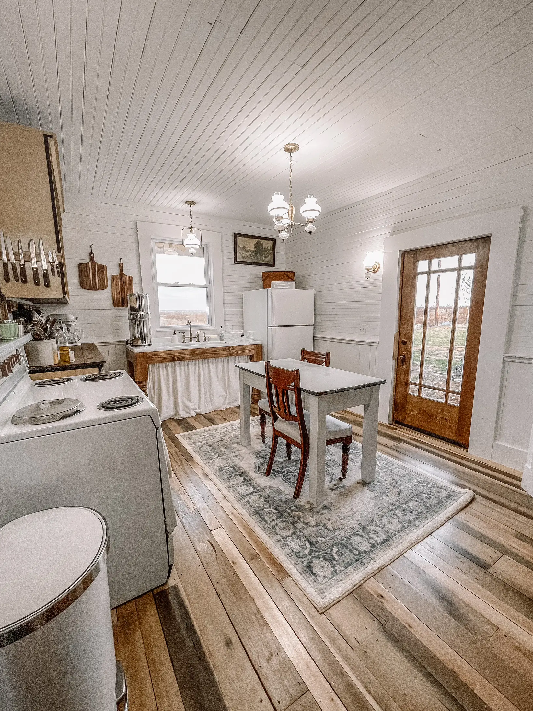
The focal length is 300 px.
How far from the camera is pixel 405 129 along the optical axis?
89.4 inches

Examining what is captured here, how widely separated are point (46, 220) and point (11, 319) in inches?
31.8

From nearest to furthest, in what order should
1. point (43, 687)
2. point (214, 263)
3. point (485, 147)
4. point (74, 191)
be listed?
point (43, 687)
point (485, 147)
point (74, 191)
point (214, 263)

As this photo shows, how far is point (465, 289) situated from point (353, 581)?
267 centimetres

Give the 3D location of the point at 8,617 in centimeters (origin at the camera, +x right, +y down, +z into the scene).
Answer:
(-59, 60, 67)

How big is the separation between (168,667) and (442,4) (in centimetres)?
301

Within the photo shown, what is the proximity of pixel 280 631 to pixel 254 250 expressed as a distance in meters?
4.58

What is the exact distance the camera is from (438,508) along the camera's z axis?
6.70 feet

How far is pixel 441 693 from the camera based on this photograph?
1.06 meters

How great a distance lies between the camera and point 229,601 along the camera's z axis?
140 centimetres

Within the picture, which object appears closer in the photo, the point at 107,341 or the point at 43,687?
the point at 43,687

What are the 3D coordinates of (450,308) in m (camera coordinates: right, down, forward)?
(1.83, -0.46, 2.99)

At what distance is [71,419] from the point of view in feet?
3.98

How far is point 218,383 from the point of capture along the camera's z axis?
4.09 m

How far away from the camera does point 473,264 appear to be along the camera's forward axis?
2.81 meters

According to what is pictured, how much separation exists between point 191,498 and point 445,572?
1.62m

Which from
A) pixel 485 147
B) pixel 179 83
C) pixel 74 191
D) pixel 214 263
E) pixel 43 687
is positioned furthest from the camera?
pixel 214 263

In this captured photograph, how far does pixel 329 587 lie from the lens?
146 centimetres

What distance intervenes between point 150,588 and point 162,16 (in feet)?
8.97

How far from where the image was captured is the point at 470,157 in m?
2.70

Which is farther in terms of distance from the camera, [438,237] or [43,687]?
[438,237]

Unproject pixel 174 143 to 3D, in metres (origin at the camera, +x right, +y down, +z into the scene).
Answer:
(-0.77, -1.77, 2.50)

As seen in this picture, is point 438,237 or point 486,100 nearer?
point 486,100
